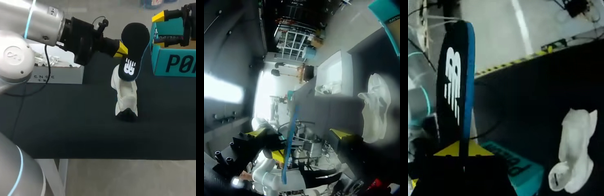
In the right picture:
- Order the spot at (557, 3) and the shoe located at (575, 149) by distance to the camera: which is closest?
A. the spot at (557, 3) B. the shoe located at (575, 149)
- B
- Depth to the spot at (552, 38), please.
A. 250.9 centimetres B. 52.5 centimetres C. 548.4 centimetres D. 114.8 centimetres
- D
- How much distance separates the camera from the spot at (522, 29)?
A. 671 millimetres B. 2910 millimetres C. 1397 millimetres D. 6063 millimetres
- C
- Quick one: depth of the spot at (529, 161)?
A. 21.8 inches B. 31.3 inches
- A
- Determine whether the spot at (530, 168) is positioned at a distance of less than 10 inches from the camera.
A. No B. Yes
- A
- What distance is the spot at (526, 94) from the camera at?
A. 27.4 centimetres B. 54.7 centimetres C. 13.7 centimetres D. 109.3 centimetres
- B
